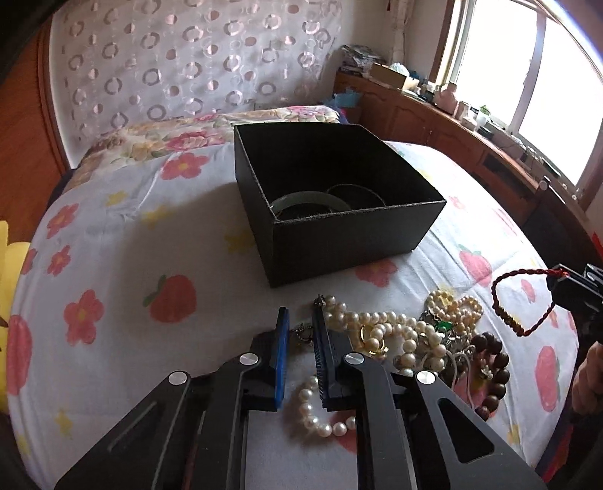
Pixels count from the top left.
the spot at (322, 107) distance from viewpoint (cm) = 114.9
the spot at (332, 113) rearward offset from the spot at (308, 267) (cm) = 96.5
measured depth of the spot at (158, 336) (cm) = 11.2
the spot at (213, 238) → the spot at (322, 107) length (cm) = 132.0
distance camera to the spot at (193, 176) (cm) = 21.0
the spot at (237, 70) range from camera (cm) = 133.5
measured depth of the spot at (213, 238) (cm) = 16.3
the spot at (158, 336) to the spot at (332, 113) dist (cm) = 132.5
